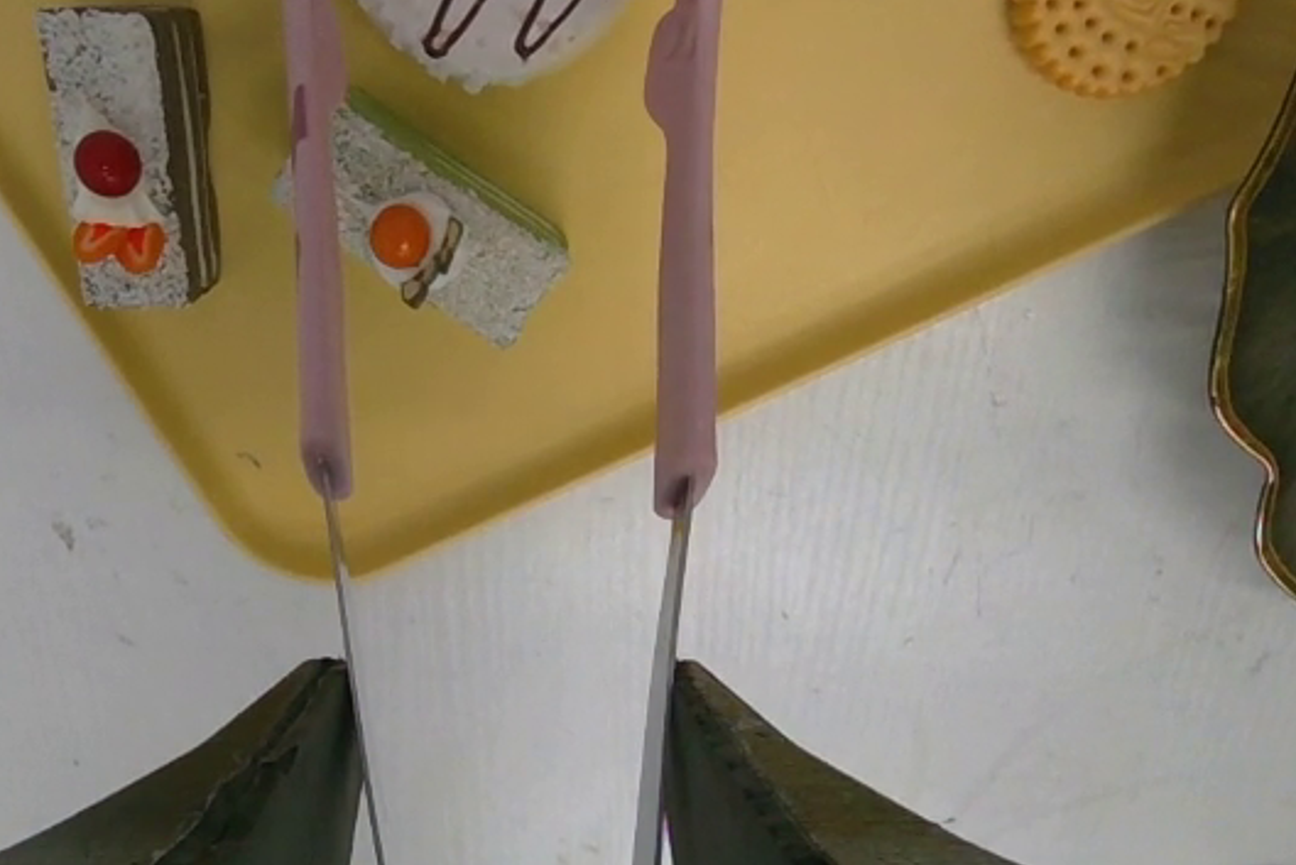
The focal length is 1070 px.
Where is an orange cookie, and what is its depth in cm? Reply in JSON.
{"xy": [1123, 15], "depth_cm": 23.0}
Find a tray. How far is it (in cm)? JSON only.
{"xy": [922, 175], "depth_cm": 25.6}
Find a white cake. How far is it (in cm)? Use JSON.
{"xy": [488, 15], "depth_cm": 21.9}
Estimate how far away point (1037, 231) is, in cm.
25.9
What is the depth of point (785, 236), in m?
0.264
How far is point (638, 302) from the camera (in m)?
0.274
